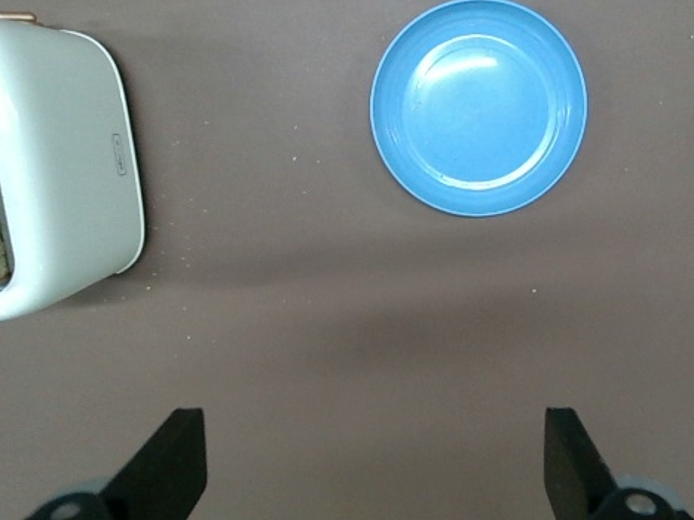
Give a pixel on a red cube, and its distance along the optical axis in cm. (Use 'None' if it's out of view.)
None
For alignment with the toaster at (60, 182), how should the TCP move across and up or down in its own frame, in cm? A rough figure will do. Positive means right and down. (Use 'None' if it's out of view.)
[-25, -5]
